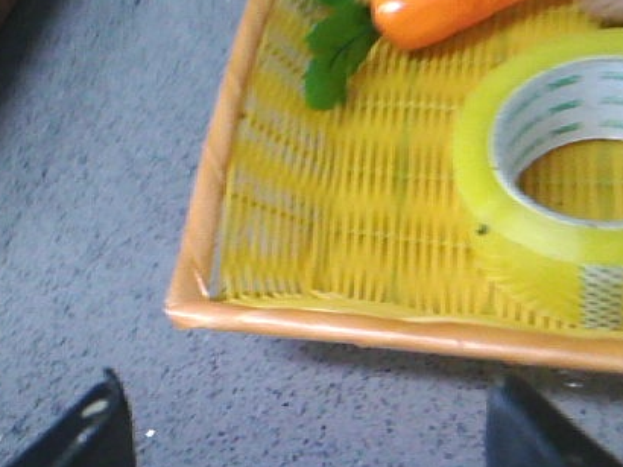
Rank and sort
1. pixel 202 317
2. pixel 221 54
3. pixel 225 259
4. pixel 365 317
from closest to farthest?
pixel 365 317, pixel 202 317, pixel 225 259, pixel 221 54

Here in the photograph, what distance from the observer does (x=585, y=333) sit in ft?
0.744

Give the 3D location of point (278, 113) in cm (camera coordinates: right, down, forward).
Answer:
(-1.5, -5.7, 34.9)

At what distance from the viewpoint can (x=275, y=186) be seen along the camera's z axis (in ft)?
1.091

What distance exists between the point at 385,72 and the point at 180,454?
218 millimetres

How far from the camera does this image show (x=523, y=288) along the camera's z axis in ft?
0.927

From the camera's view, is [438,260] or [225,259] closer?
[225,259]

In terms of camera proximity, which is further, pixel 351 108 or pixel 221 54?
pixel 221 54

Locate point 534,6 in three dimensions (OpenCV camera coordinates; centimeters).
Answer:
(11.5, -11.7, 38.7)

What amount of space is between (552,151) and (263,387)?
0.167 meters

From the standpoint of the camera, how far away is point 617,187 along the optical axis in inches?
12.60

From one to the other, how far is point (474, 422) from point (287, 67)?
0.187 metres

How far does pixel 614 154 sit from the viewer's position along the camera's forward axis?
0.329 m

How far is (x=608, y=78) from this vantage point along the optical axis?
11.90 inches

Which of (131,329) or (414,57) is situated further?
(414,57)

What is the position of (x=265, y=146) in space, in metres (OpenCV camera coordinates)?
(-0.021, -0.039, 0.336)

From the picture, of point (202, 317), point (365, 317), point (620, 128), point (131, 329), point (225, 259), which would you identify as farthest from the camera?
point (131, 329)

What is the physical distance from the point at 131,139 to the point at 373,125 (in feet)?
0.492

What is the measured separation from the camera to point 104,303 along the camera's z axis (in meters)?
0.377

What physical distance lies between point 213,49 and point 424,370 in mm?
251

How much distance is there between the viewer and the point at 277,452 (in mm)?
309

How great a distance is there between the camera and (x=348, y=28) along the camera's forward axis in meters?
0.370

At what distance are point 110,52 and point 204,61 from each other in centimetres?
7.5
